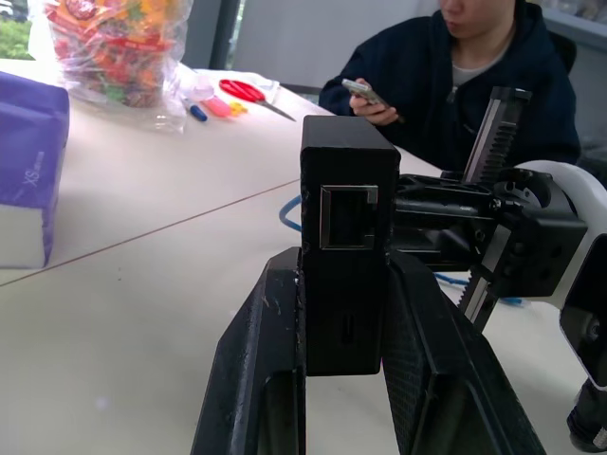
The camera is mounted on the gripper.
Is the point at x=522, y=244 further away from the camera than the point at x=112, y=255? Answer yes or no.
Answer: no
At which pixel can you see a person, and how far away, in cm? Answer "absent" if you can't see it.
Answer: x=455, y=77, 83.9 centimetres
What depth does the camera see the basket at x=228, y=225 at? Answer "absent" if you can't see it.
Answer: absent
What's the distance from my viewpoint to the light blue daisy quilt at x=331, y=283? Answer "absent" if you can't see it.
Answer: absent
